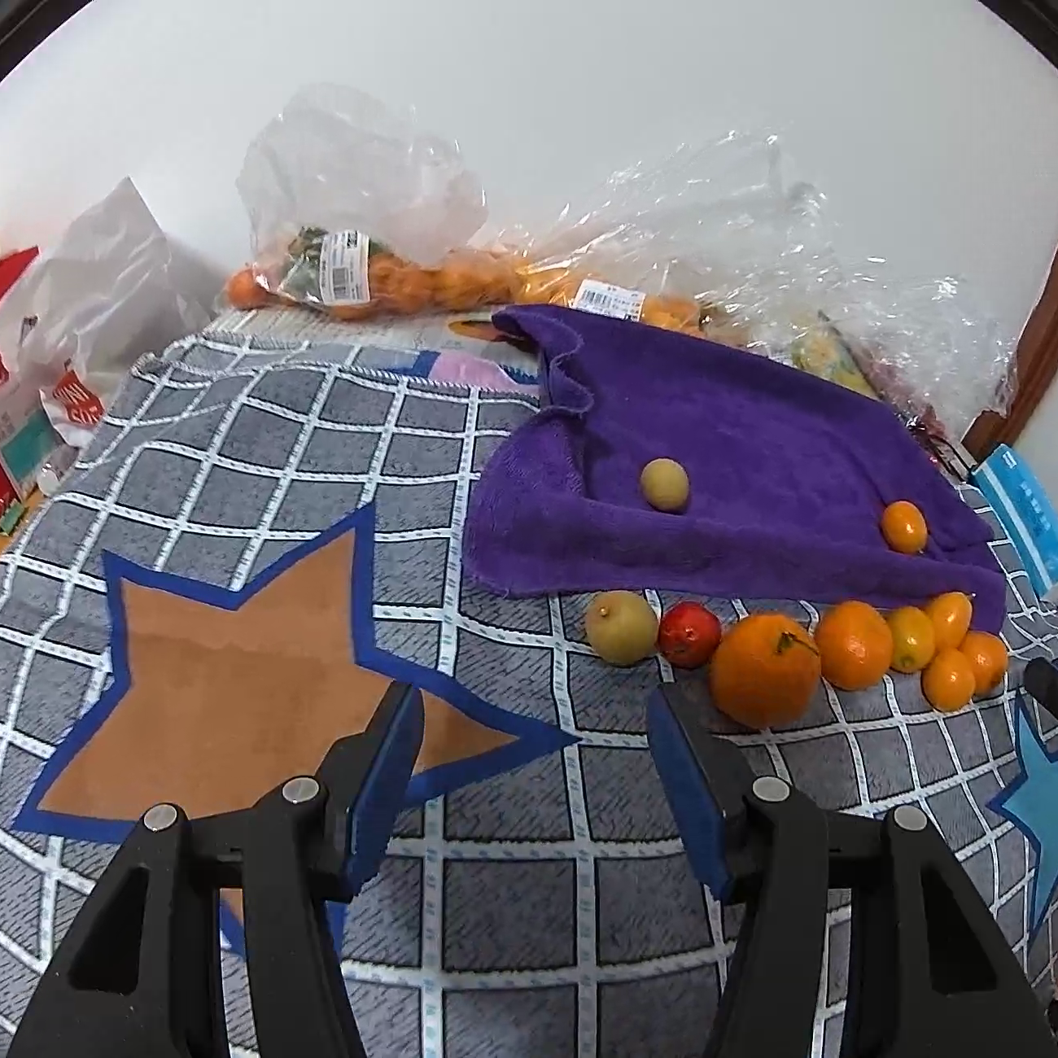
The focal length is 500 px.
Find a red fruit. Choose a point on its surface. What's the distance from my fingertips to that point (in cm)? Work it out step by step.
Where the fingertips would meet: at (533, 696), depth ≈ 13.1 cm
Red fruit: at (690, 634), depth ≈ 17.7 cm
Ahead = object depth - fingertip depth = 17.7 - 13.1 = 4.6 cm
Right of the fingertips ≈ 5.8 cm
Down from the fingertips ≈ -1.0 cm
Straight-line distance = √(ahead² + right² + down²) = √(4.6² + 5.8² + (-1.0)²) = 7.5 cm
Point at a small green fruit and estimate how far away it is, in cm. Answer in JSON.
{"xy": [666, 483], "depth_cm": 22.7}
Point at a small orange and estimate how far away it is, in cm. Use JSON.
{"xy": [904, 525], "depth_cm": 25.3}
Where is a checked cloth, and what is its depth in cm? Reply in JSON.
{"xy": [299, 505], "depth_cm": 20.2}
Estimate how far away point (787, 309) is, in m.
0.365
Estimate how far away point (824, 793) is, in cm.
15.5
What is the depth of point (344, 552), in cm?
18.5
